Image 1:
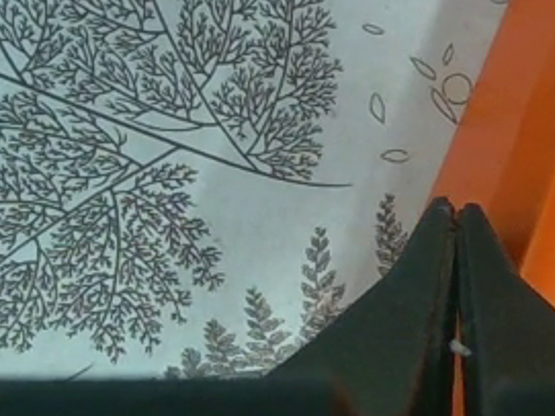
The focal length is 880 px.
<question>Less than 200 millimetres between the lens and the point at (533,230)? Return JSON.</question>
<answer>{"answer": true}</answer>
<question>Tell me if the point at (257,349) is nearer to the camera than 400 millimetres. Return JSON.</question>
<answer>{"answer": true}</answer>
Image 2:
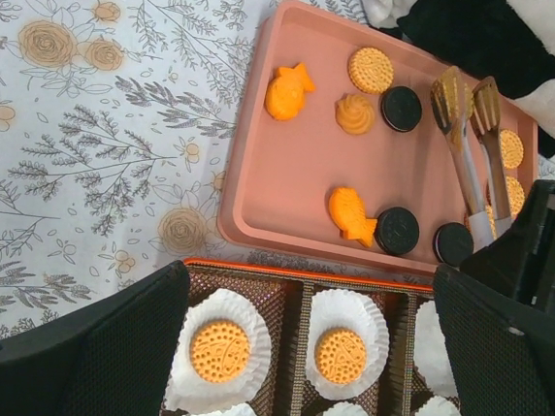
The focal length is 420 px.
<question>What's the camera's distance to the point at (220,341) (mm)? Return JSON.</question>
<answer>{"answer_mm": 341}</answer>
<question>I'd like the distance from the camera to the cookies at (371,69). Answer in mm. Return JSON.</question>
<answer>{"answer_mm": 414}</answer>
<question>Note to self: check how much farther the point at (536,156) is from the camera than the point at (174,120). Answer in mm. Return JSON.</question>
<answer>{"answer_mm": 95}</answer>
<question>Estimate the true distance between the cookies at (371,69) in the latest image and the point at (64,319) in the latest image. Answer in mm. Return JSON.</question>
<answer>{"answer_mm": 386}</answer>
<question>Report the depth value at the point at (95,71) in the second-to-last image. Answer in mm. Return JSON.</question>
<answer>{"answer_mm": 203}</answer>
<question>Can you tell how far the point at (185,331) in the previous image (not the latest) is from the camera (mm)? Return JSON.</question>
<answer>{"answer_mm": 218}</answer>
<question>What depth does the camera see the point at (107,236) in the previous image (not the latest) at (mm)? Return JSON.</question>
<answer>{"answer_mm": 212}</answer>
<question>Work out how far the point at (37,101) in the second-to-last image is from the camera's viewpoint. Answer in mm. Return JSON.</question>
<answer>{"answer_mm": 204}</answer>
